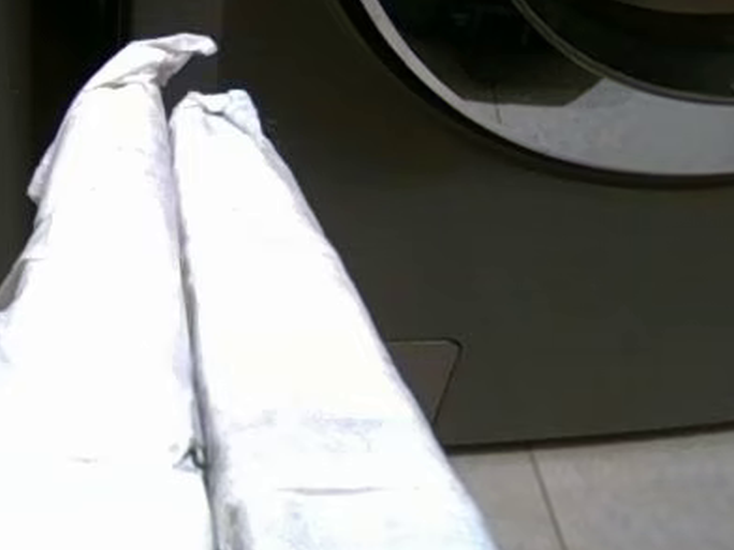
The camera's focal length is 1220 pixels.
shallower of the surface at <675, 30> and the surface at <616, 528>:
The surface at <675, 30>.
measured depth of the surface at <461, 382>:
919 mm.
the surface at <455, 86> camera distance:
690 mm.
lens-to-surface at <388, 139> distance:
722 mm.
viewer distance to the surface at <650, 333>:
923 mm.
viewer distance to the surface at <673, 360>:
955 mm.
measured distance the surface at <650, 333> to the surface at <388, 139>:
291 mm.
